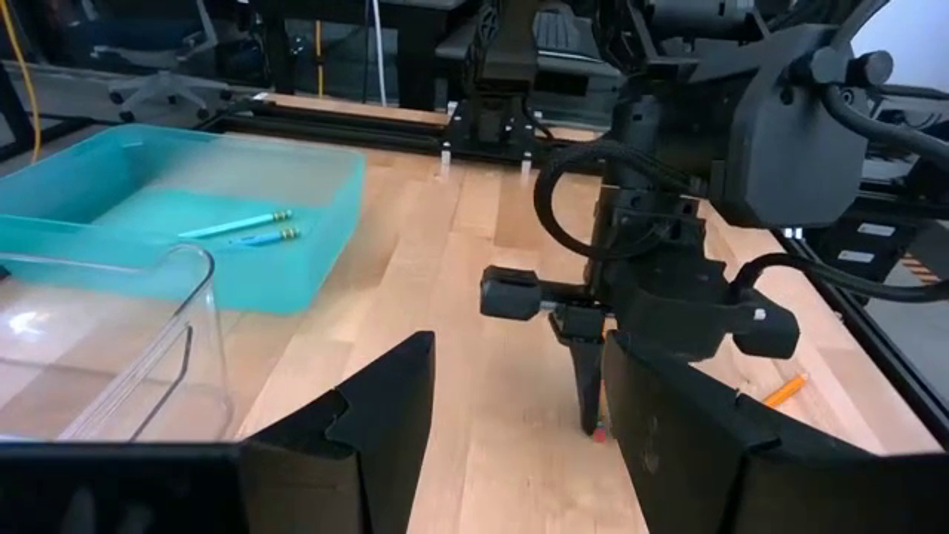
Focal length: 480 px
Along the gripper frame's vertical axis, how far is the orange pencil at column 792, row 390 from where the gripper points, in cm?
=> down by 15.0 centimeters
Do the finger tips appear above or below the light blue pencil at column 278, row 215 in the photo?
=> below
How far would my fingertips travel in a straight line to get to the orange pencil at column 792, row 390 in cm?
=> 34.1 centimeters
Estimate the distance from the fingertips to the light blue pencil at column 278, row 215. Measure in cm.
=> 42.7 centimeters
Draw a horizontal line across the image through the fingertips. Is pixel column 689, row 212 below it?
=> no
